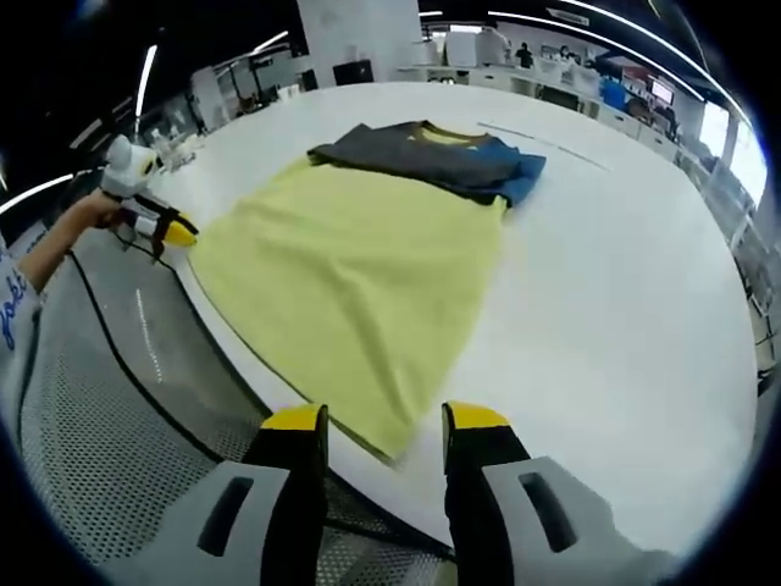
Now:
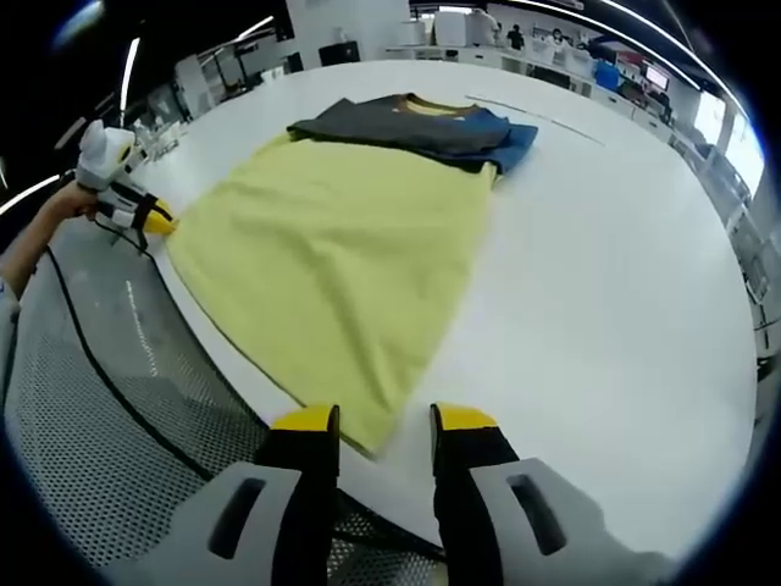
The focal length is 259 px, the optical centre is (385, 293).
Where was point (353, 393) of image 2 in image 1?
[375, 407]
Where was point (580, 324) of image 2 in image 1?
[579, 347]
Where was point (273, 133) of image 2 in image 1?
[293, 156]
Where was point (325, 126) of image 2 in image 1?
[344, 152]
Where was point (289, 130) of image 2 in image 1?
[309, 154]
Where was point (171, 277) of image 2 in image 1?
[194, 291]
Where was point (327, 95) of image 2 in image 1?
[344, 119]
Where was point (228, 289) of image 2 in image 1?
[255, 308]
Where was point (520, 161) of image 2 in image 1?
[529, 193]
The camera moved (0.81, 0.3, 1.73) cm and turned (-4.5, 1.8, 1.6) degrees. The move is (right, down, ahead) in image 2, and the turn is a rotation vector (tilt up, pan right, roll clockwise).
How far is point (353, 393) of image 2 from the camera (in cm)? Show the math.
Match in image 1: (375, 407)
Lens distortion: too large to triangulate
Depth ≈ 12.3 cm
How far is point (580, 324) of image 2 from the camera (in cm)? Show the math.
Match in image 1: (579, 347)
Lens distortion: too large to triangulate
Depth ≈ 13.0 cm
